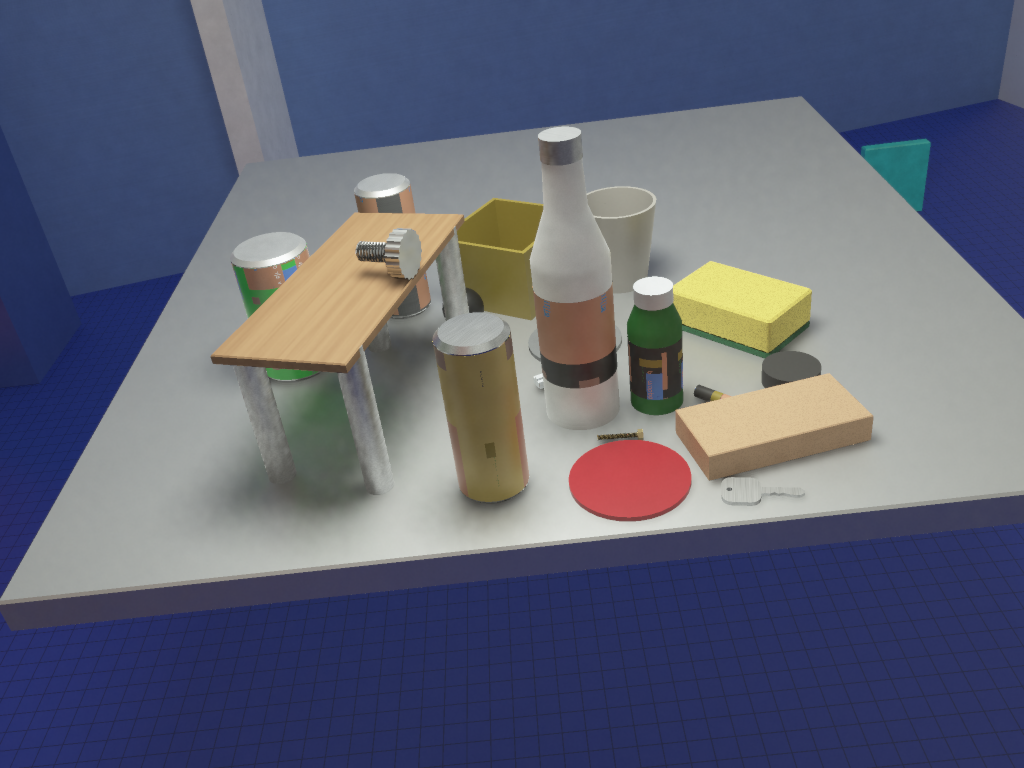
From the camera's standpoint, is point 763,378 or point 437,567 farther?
point 763,378

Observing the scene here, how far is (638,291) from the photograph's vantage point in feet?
2.363

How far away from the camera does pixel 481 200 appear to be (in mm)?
1182

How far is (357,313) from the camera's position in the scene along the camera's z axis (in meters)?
0.697

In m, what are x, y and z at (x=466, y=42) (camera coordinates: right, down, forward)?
(-0.153, -1.148, 3.217)

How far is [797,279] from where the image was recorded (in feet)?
3.037

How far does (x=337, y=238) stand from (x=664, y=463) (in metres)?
0.337

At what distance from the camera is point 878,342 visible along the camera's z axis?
2.683 feet

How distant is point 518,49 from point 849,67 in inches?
51.92

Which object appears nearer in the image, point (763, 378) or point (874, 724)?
point (763, 378)

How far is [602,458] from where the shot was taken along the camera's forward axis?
720mm

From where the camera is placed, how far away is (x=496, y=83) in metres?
3.314

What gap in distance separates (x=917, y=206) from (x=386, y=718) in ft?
7.844

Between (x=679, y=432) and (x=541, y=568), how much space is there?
15.5cm

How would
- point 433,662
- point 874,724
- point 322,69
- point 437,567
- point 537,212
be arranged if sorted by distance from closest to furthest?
point 437,567 < point 537,212 < point 874,724 < point 433,662 < point 322,69

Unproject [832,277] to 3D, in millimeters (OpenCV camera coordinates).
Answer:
(309, -103, 921)

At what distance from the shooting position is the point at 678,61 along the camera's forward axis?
3.451 m
